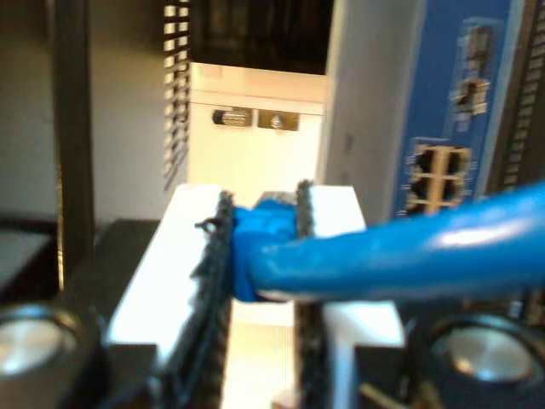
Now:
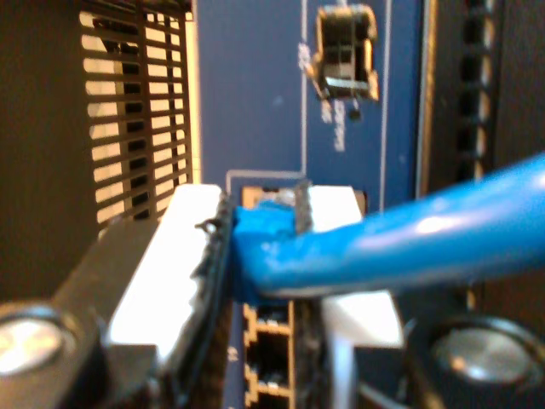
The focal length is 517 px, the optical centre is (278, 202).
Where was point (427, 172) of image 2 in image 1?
[505, 143]
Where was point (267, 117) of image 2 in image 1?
[439, 115]
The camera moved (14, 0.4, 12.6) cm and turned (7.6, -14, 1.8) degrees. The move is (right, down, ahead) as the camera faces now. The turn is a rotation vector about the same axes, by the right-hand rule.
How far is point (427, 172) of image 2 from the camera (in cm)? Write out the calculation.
Match in image 1: (505, 143)
Lens distortion: small
Without the rotation = (505, 143) rotated by (-7.6, 14, -1.8) degrees = (674, 198)
Parallax in x = 674 - 427 = 247 px
Pixels from centre = 674 - 278 = 396 px
Depth = (focal length * move right - pixels from centre * move ahead) / parallax = (517 * 14 - 396 * 12.6) / 247 = (7238 - 4989.6) / 247 = 2248.4 / 247 = 9.1 cm
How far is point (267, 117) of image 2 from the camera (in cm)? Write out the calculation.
Match in image 1: (439, 115)
Lens distortion: small
Without the rotation = (439, 115) rotated by (-7.6, 14, -1.8) degrees = (586, 171)
Parallax in x = 586 - 267 = 319 px
Pixels from centre = 586 - 278 = 308 px
Depth = (focal length * move right - pixels from centre * move ahead) / parallax = (517 * 14 - 308 * 12.6) / 319 = (7238 - 3880.8) / 319 = 3357.2 / 319 = 10.5 cm
